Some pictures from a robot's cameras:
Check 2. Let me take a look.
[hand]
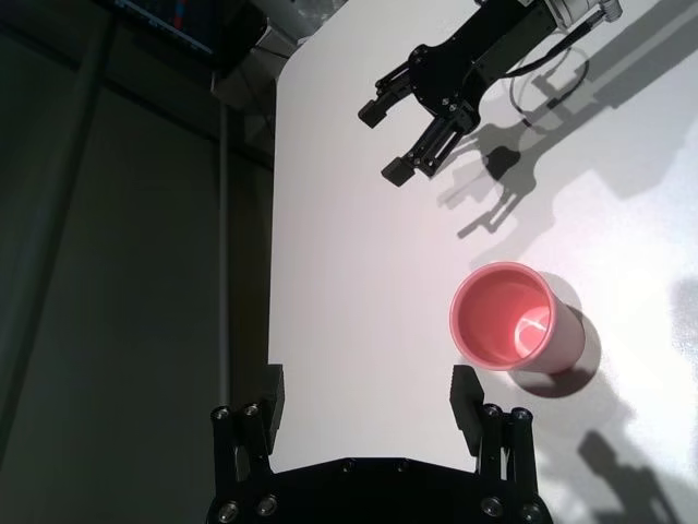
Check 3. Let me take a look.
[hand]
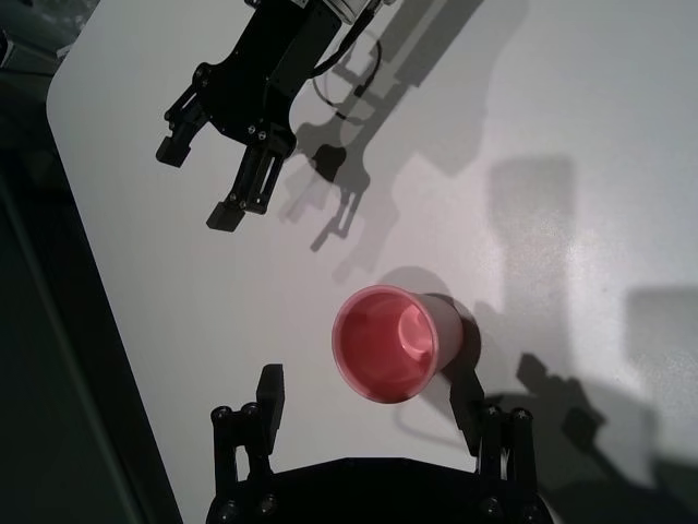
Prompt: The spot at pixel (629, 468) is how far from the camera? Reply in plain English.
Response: 24.7 centimeters or so.

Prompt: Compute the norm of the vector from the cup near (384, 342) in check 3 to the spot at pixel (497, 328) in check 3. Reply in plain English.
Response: My estimate is 7.8 centimeters.

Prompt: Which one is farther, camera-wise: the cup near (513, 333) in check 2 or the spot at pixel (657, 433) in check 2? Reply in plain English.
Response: The cup near (513, 333) in check 2 is further.

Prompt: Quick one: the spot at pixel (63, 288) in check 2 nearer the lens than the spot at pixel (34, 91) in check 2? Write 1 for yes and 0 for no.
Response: 1

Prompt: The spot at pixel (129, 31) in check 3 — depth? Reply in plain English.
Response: 53.7 centimeters.

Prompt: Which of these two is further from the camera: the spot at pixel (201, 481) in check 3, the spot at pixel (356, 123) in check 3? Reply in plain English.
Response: The farther one is the spot at pixel (201, 481) in check 3.

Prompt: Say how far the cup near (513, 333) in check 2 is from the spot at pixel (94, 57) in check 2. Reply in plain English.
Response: I'd say 105.5 centimeters.

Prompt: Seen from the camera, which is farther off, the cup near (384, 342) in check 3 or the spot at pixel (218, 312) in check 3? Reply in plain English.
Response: That would be the spot at pixel (218, 312) in check 3.

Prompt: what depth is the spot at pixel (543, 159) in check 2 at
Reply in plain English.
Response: 36.0 centimeters or so.

